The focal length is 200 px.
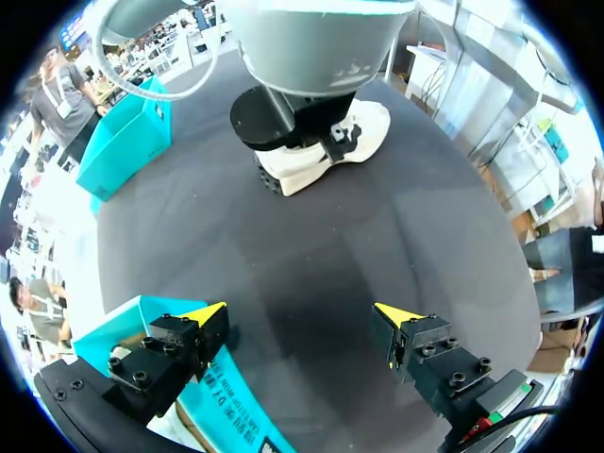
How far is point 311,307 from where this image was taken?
0.27 m

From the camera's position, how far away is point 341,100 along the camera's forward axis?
14.1cm

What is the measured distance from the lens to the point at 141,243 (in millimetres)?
326

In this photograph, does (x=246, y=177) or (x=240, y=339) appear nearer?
(x=240, y=339)

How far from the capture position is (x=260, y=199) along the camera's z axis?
334 millimetres

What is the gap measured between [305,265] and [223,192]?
20.2 cm

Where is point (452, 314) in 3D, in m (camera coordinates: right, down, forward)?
(0.256, 0.140, 0.242)

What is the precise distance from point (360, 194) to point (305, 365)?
285 mm

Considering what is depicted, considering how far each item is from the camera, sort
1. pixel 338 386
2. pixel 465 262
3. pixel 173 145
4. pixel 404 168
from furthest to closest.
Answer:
pixel 173 145, pixel 404 168, pixel 465 262, pixel 338 386

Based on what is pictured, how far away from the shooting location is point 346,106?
0.16 m

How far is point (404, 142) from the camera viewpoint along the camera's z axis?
1.184 ft

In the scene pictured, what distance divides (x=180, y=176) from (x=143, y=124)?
0.18 meters

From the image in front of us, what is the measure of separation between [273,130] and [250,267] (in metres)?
0.20

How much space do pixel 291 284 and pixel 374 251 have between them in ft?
0.44

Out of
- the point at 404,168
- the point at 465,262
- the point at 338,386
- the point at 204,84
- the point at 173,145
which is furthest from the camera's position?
the point at 204,84

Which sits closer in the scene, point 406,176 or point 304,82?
point 304,82

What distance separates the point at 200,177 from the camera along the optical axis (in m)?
0.36

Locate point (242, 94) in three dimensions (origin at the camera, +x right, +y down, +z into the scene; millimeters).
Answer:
(-59, -138, 162)

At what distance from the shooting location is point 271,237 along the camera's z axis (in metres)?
0.31

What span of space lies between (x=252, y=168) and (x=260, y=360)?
330 millimetres

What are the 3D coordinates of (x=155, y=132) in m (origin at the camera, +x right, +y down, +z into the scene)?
(-0.358, -0.243, 0.351)

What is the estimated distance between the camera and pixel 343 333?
10.02 inches

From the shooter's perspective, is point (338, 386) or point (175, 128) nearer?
point (338, 386)
